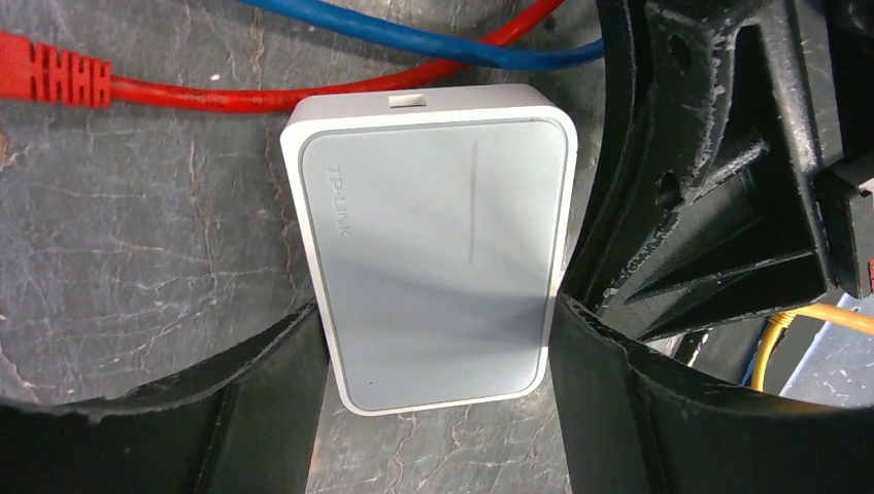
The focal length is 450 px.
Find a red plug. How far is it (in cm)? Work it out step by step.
Location: (68, 79)
Edges: (51, 102), (57, 51)
Apparent span = √((57 - 51)² + (102 - 51)²) = 51 px
True span ≈ 1.1 cm
Distance from the camera = focal length × true span / apparent span = 450 × 1.1 / 51 = 9.7 cm
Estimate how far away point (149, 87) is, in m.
0.108
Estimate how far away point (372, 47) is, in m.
0.132
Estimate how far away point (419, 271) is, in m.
0.123
